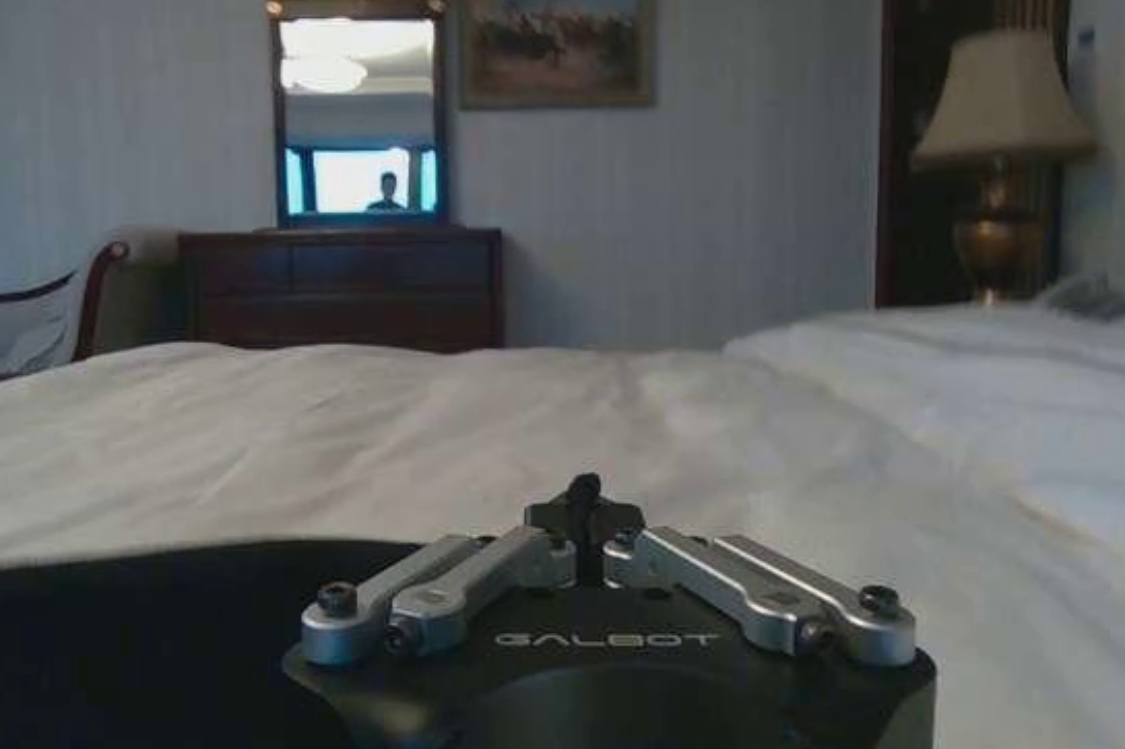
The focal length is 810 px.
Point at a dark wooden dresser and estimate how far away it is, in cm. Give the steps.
Position in the image: (391, 285)
Edges: (188, 289), (500, 289)
Apparent size = 500 - 188 = 312 px
Actual size ~ 111.0 cm
Depth = focal length * actual size / apparent size = 810 * 111.0 / 312 = 288.2 cm
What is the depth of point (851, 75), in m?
3.342
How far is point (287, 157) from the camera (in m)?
3.297
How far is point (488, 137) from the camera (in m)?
3.336
